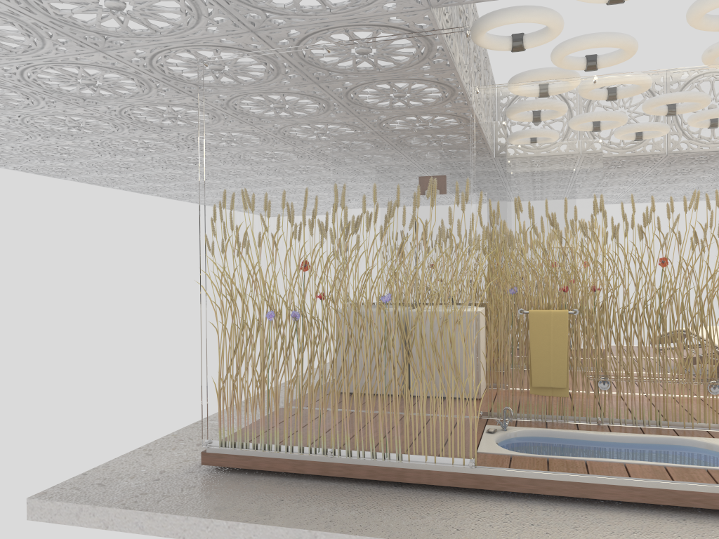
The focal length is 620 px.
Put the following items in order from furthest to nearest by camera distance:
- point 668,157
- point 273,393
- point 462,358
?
point 668,157, point 273,393, point 462,358

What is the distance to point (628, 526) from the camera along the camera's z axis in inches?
127

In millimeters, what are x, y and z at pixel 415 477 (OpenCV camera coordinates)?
(339, 1263, 3778)

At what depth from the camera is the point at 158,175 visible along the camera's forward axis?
10389 millimetres

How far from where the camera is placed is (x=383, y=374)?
3.81 m

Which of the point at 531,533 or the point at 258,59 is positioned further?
the point at 258,59

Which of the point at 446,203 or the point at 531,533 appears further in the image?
the point at 446,203

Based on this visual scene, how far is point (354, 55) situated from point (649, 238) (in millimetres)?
2508

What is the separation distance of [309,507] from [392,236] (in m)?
1.65

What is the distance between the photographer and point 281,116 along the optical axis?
13.1 ft

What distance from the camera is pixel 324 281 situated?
12.8 ft

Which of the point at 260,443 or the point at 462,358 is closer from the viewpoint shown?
the point at 462,358

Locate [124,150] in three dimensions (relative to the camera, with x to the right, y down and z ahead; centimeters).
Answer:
(-311, -158, 825)

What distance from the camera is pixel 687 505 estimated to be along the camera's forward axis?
3.36 m

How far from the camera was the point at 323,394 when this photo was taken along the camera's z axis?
3919mm

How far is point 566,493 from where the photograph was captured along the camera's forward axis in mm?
3536

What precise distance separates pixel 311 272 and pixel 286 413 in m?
0.92

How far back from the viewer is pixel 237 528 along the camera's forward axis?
334 cm

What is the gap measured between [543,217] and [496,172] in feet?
1.64

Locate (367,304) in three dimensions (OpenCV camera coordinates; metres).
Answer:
(0.05, 0.21, 3.84)

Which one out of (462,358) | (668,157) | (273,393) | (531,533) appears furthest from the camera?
(668,157)

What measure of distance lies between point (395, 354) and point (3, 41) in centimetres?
344

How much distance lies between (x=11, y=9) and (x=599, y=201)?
413 cm
